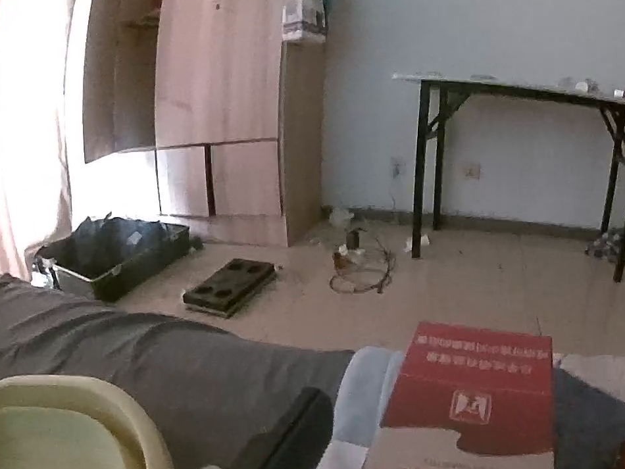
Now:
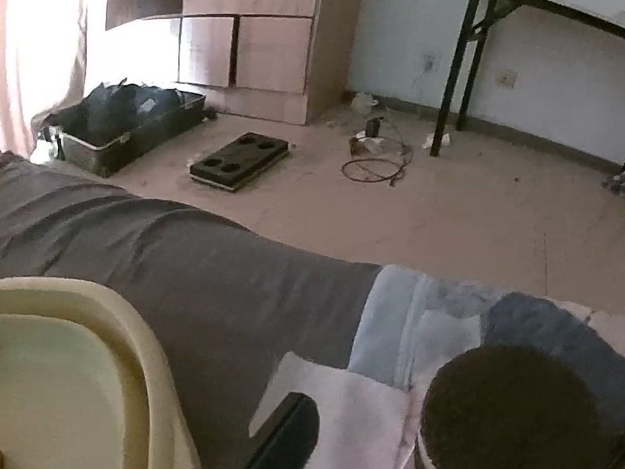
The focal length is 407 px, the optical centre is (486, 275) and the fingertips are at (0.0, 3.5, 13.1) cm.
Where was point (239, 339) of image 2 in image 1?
[233, 421]
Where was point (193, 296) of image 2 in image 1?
[189, 391]
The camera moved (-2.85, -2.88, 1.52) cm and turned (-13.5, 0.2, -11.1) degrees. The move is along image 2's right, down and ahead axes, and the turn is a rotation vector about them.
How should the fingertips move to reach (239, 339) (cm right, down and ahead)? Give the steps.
Match in image 1: (233, 421)
Lens distortion: too large to triangulate
Estimated depth ≈ 21.8 cm
Right of the camera ≈ -15.5 cm
Down from the camera ≈ 4.0 cm
From the fingertips = (right, down, depth) - fingertips = (-15.5, 4.0, 21.8) - (0.0, 3.5, 13.1) = (-15.5, 0.5, 8.7) cm
Between the fingers? no
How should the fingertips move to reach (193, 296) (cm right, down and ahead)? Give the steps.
Match in image 1: (189, 391)
Lens distortion: too large to triangulate
Estimated depth ≈ 22.7 cm
Right of the camera ≈ -20.4 cm
Down from the camera ≈ 1.4 cm
From the fingertips = (right, down, depth) - fingertips = (-20.4, 1.4, 22.7) - (0.0, 3.5, 13.1) = (-20.4, -2.1, 9.6) cm
Between the fingers? no
